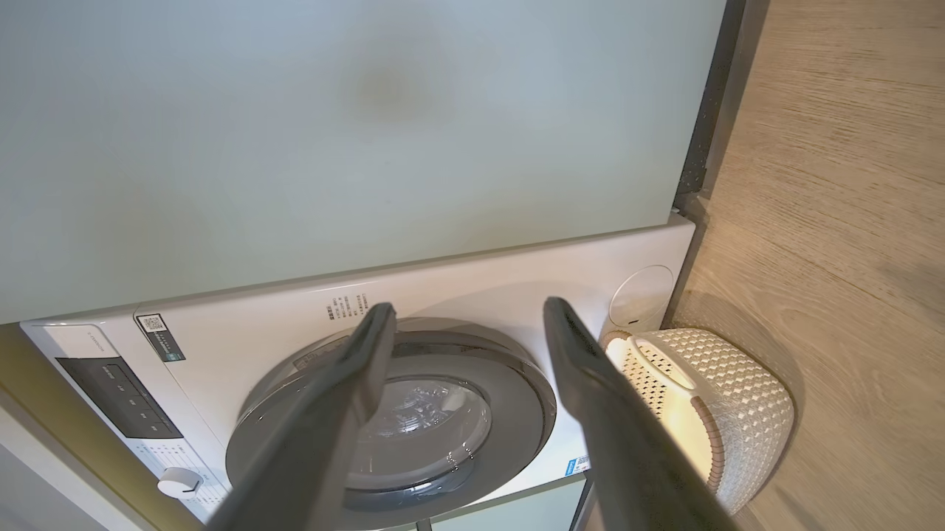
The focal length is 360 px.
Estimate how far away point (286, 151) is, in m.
0.318
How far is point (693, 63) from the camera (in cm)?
37.9
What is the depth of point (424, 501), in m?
0.643
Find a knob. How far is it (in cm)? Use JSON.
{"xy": [179, 482], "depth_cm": 47.0}
